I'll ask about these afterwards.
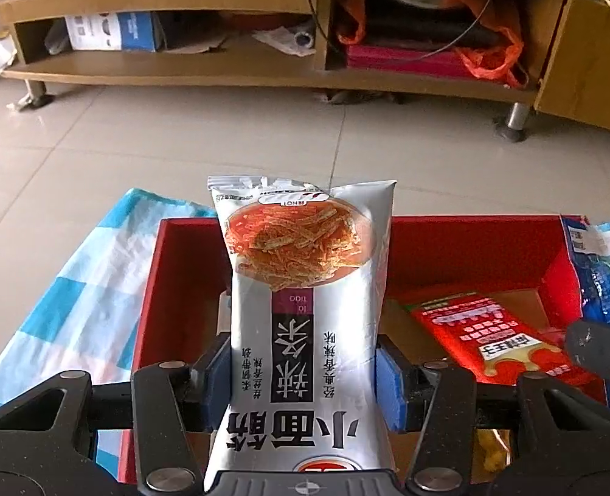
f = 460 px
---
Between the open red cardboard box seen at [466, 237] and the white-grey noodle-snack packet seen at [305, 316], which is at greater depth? open red cardboard box
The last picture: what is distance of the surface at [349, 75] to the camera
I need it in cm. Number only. 76.8
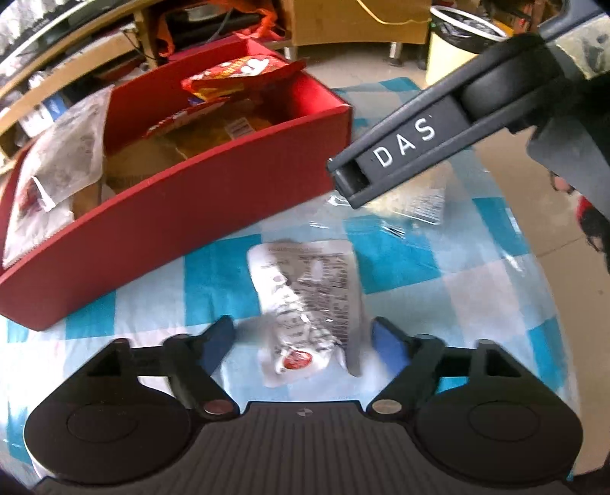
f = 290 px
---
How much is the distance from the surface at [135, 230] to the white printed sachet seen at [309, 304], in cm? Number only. 10.6
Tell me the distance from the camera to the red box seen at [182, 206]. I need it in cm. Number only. 14.3
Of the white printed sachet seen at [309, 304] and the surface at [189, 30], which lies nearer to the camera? white printed sachet seen at [309, 304]
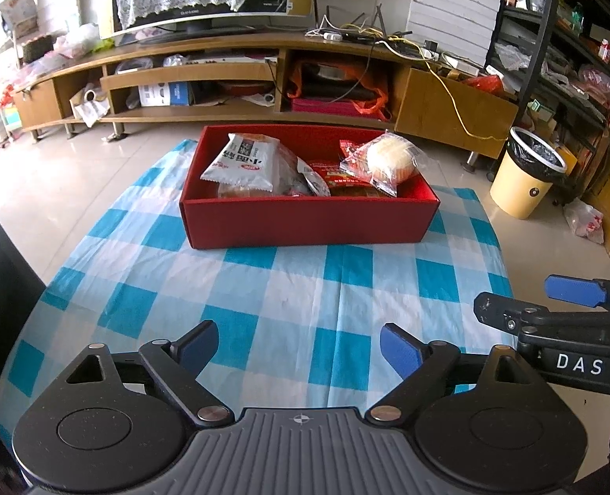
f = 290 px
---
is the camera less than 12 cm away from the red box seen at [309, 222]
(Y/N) N.
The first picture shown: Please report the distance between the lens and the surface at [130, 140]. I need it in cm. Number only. 83.9
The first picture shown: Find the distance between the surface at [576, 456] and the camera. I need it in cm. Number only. 5.9
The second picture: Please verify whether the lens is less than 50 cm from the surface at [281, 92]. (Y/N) Y.
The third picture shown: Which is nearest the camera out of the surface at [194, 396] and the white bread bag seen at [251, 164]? surface at [194, 396]
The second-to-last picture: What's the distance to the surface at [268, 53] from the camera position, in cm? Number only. 19.6
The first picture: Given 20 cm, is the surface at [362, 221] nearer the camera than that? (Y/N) Y.
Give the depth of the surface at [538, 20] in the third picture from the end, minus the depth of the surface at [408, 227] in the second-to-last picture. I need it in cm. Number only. 50.4
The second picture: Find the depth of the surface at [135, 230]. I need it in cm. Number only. 13.7
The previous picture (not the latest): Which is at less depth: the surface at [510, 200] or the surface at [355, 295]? surface at [355, 295]
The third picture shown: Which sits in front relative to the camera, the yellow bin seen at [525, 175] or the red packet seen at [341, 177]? red packet
